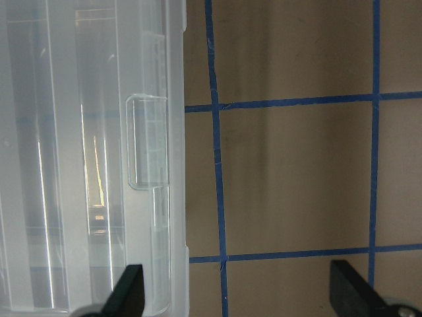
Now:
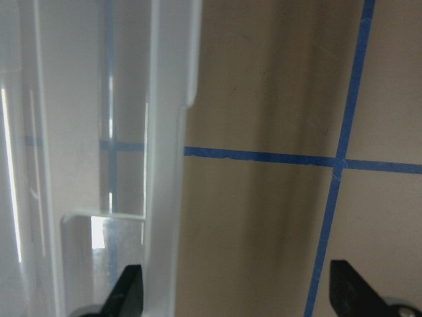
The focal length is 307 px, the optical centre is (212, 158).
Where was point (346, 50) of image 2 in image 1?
[367, 20]
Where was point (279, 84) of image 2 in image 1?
[326, 47]
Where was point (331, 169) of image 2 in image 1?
[371, 102]
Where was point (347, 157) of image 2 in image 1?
[380, 92]
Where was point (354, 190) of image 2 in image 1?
[389, 116]
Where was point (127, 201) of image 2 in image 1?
[228, 148]
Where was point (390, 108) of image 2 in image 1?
[402, 54]
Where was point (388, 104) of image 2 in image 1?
[401, 51]
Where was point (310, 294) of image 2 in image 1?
[372, 205]
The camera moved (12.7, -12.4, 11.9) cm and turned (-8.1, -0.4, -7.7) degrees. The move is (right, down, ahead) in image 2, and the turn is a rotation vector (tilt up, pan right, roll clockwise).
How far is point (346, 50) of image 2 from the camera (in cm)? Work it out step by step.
Match in image 1: (367, 20)
Lens distortion: small
Corrected for the turn = (367, 20) rotated by (8.1, 0.4, 7.7) degrees = (403, -12)
Shift in y = -12 - 50 = -62 px
Pixels from centre = -12 - 158 = -170 px
Depth = (focal length * move down - pixels from centre * move ahead) / shift = (307 * (-12.4) - (-170) * 11.9) / (-62) = (-3806.8 - (-2023)) / (-62) = -1783.8 / (-62) = 28.8 cm
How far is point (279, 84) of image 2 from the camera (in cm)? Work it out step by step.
Match in image 1: (326, 47)
Lens distortion: small
Corrected for the turn = (326, 47) rotated by (8.1, 0.4, 7.7) degrees = (353, 13)
Shift in x = 353 - 279 = 74 px
Pixels from centre = 353 - 212 = 141 px
Depth = (focal length * move right - pixels from centre * move ahead) / shift = (307 * 12.7 - 141 * 11.9) / 74 = (3898.9 - 1677.9) / 74 = 2221 / 74 = 30.0 cm
